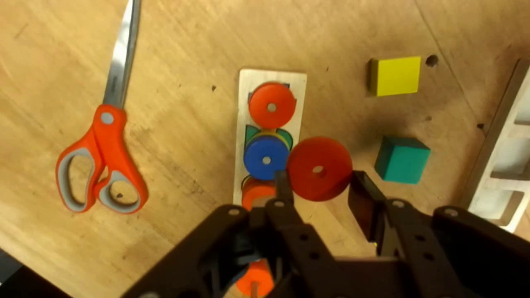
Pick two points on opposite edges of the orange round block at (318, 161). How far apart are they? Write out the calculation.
Physical size: about 3.6 cm
Endpoints: (312, 137), (328, 200)
Apparent size = sqrt((328 - 312)^2 + (200 - 137)^2) = 65 px
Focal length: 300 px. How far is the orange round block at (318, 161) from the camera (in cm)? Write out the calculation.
Depth = focal length * physical size / apparent size = 300 * 3.6 / 65 = 16.6 cm
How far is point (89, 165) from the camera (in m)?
0.277
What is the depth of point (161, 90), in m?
0.253
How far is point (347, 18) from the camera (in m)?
0.232
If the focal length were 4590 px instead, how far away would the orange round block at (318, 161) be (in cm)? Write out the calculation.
Depth = focal length * physical size / apparent size = 4590 * 3.6 / 65 = 254.2 cm
